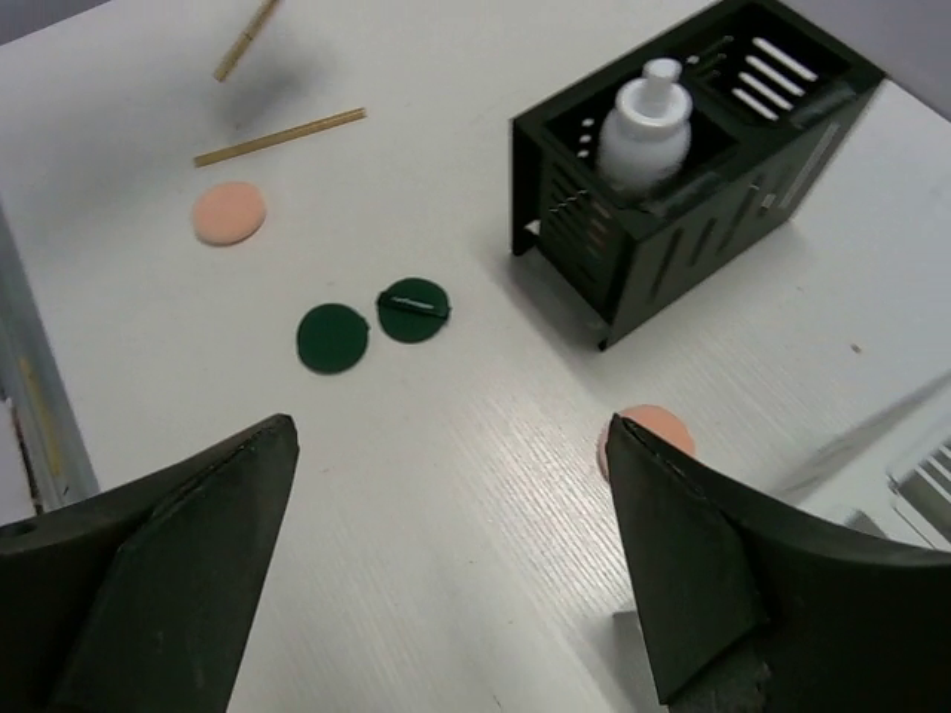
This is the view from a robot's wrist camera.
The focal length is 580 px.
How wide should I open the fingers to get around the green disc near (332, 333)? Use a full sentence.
From the image, the width of the green disc near (332, 333) is estimated at 52 mm.
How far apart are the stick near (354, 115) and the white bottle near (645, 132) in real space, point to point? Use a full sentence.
The distance from the stick near (354, 115) to the white bottle near (645, 132) is 314 mm.
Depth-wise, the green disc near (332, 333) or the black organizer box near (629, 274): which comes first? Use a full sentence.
Looking at the green disc near (332, 333) and the black organizer box near (629, 274), what sits nearer the lens is the black organizer box.
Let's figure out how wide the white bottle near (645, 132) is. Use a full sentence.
From the image, the width of the white bottle near (645, 132) is estimated at 44 mm.
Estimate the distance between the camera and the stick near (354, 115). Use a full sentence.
Seen from the camera, the stick near (354, 115) lies at a depth of 511 mm.
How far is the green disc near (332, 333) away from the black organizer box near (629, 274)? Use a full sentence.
The distance of the green disc near (332, 333) from the black organizer box near (629, 274) is about 214 mm.
